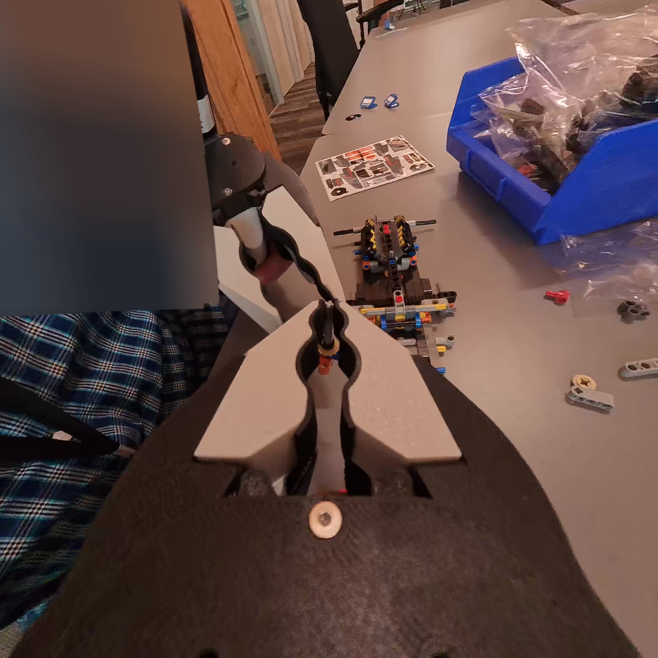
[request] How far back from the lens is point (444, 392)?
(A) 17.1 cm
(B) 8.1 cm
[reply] (B) 8.1 cm
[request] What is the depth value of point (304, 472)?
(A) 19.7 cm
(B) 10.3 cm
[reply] (A) 19.7 cm
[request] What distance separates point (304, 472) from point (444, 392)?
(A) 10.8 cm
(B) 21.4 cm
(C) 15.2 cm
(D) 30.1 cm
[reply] (C) 15.2 cm
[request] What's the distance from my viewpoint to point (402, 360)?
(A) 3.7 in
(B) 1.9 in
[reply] (A) 3.7 in
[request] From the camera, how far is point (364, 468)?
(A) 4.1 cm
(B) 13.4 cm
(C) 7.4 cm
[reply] (C) 7.4 cm
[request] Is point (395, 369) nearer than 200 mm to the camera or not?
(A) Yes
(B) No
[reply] (A) Yes
